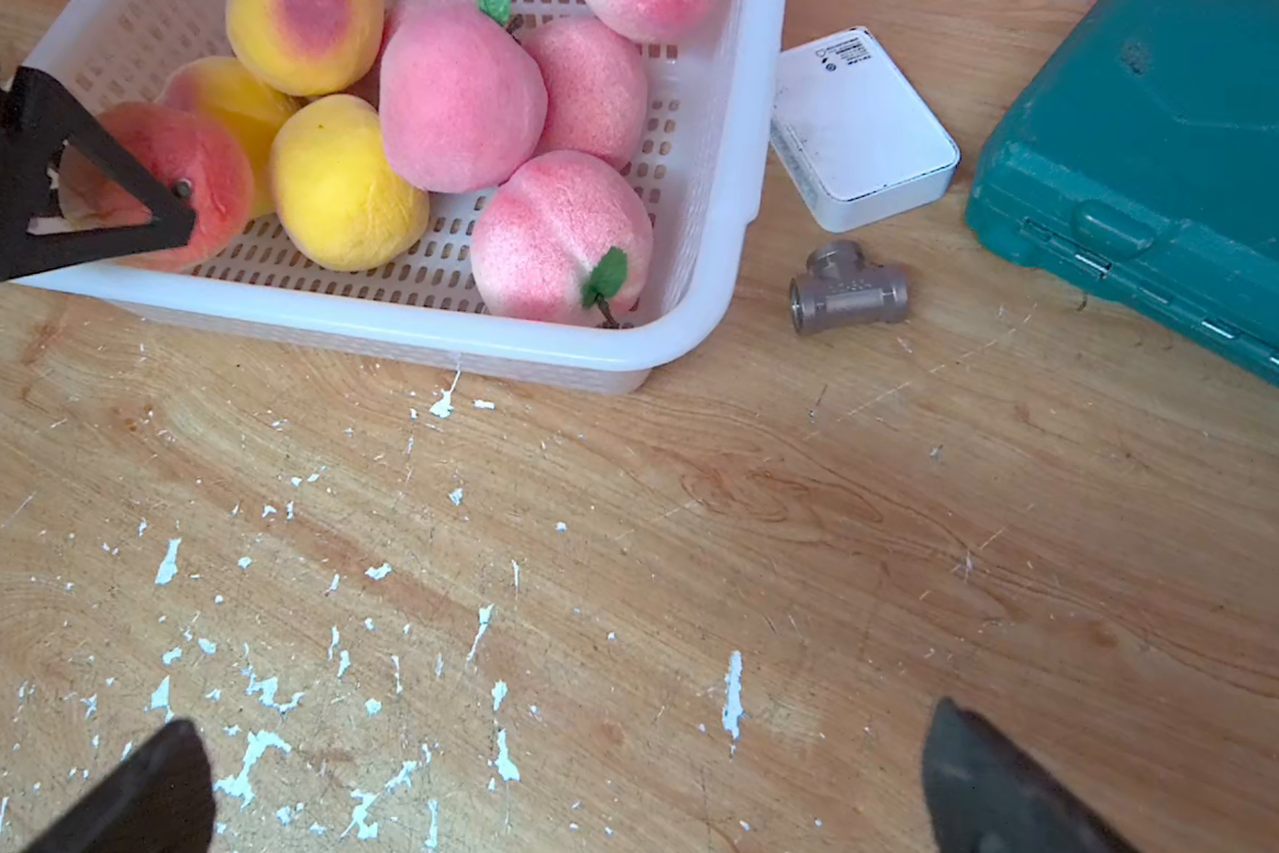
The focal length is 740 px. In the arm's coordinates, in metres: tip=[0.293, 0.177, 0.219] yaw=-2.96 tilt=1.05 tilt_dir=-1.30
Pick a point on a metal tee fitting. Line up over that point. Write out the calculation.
Metal tee fitting: pixel (847, 285)
Going straight down, the gripper lands at: (654, 817)
Offset right in the image ≈ 0.098 m
Offset up in the image ≈ 0.188 m
Image right, in the arm's axes = (cos(yaw), sin(yaw)) = (cos(-2.96), sin(-2.96)) = (-0.984, -0.181)
Image up, in the arm's axes = (-sin(yaw), cos(yaw)) = (0.181, -0.984)
Move = offset right × image right + offset up × image up = 0.098 × (-0.984, -0.181) + 0.188 × (0.181, -0.984) = (-0.062, -0.203) m
New position = tip + move = (0.293, 0.177) + (-0.062, -0.203) = (0.231, -0.026) m
Length of the move = √((-0.062)² + (-0.203)²) = 0.212 m
Lined up to begin with (within 0.02 m)? 0.212 ≥ 0.02, so no
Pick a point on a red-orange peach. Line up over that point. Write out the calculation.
Red-orange peach: pixel (212, 169)
Going straight down, the gripper lands at: (654, 817)
Offset right in the image ≈ -0.170 m
Offset up in the image ≈ 0.214 m
Image right, in the arm's axes = (cos(yaw), sin(yaw)) = (cos(-2.96), sin(-2.96)) = (-0.984, -0.181)
Image up, in the arm's axes = (-sin(yaw), cos(yaw)) = (0.181, -0.984)
Move = offset right × image right + offset up × image up = -0.170 × (-0.984, -0.181) + 0.214 × (0.181, -0.984) = (0.206, -0.180) m
New position = tip + move = (0.293, 0.177) + (0.206, -0.180) = (0.499, -0.003) m
Length of the move = √(0.206² + (-0.180)²) = 0.274 m
Lined up to begin with (within 0.02 m)? 0.274 ≥ 0.02, so no
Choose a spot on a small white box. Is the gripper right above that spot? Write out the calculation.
Small white box: pixel (862, 132)
Going straight down, the gripper lands at: (654, 817)
Offset right in the image ≈ 0.121 m
Offset up in the image ≈ 0.275 m
Image right, in the arm's axes = (cos(yaw), sin(yaw)) = (cos(-2.96), sin(-2.96)) = (-0.984, -0.181)
Image up, in the arm's axes = (-sin(yaw), cos(yaw)) = (0.181, -0.984)
Move = offset right × image right + offset up × image up = 0.121 × (-0.984, -0.181) + 0.275 × (0.181, -0.984) = (-0.069, -0.293) m
New position = tip + move = (0.293, 0.177) + (-0.069, -0.293) = (0.224, -0.116) m
Length of the move = √((-0.069)² + (-0.293)²) = 0.301 m
Lined up (within 0.02 m)? 0.301 ≥ 0.02, so no
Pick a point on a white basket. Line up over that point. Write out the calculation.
White basket: pixel (752, 146)
Going straight down, the gripper lands at: (654, 817)
Offset right in the image ≈ 0.052 m
Offset up in the image ≈ 0.196 m
Image right, in the arm's axes = (cos(yaw), sin(yaw)) = (cos(-2.96), sin(-2.96)) = (-0.984, -0.181)
Image up, in the arm's axes = (-sin(yaw), cos(yaw)) = (0.181, -0.984)
Move = offset right × image right + offset up × image up = 0.052 × (-0.984, -0.181) + 0.196 × (0.181, -0.984) = (-0.016, -0.202) m
New position = tip + move = (0.293, 0.177) + (-0.016, -0.202) = (0.277, -0.025) m
Length of the move = √((-0.016)² + (-0.202)²) = 0.203 m
Lined up to begin with (within 0.02 m)? 0.203 ≥ 0.02, so no
